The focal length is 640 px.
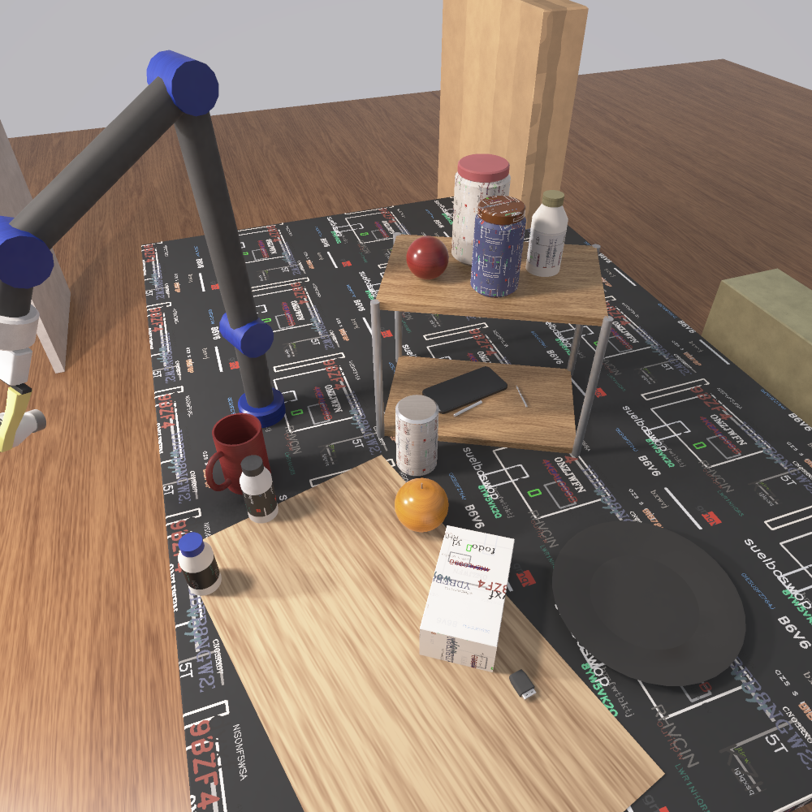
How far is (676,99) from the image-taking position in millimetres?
4651

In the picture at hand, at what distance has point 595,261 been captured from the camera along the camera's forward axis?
100.7cm

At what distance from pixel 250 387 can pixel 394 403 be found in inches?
9.84

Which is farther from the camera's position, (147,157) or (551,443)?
(147,157)

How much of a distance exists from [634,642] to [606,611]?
0.050 m

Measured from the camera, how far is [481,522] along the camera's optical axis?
959mm

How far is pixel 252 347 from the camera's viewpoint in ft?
3.300

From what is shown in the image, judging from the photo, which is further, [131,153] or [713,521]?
[713,521]

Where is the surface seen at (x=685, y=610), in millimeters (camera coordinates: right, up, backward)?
(368, -268, -844)

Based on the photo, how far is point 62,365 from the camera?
228.3 centimetres

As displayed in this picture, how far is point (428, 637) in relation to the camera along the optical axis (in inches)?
30.30

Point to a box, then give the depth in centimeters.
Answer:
[467,598], 79.0 centimeters

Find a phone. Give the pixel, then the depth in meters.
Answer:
(465,389), 1.157 meters

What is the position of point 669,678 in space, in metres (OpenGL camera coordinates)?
(0.314, -0.324, -0.764)

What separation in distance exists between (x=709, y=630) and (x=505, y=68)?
1322 millimetres

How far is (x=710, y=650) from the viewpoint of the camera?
31.28 inches

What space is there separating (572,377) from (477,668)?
61.2 centimetres

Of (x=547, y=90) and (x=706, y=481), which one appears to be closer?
(x=706, y=481)

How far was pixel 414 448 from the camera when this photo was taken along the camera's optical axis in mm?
982
